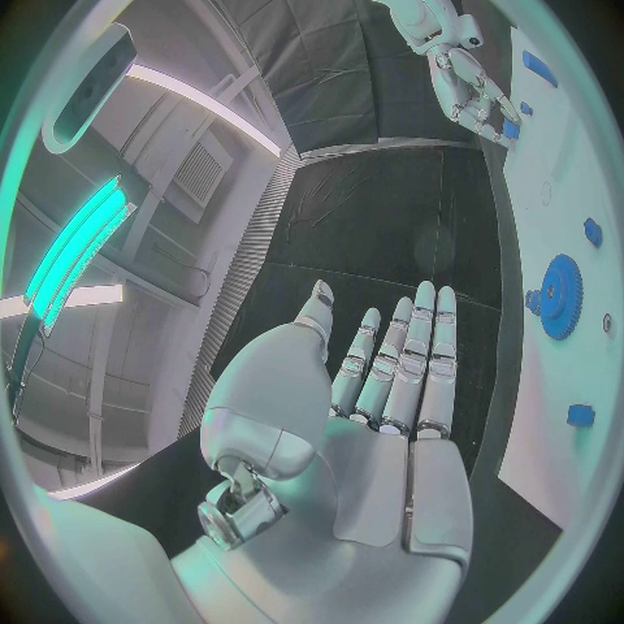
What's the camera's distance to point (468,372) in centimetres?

About 46 centimetres.

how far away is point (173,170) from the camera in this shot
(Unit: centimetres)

About 123 centimetres.

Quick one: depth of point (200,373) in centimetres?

About 121 centimetres.

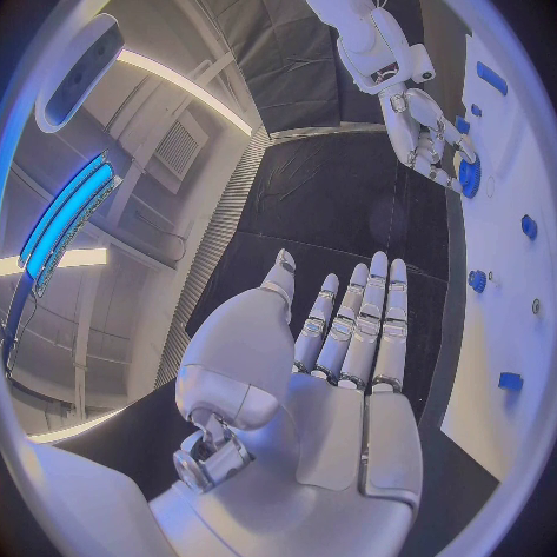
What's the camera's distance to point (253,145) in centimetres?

About 146 centimetres.

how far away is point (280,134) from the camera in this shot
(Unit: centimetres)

About 125 centimetres.

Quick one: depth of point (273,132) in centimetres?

About 118 centimetres.

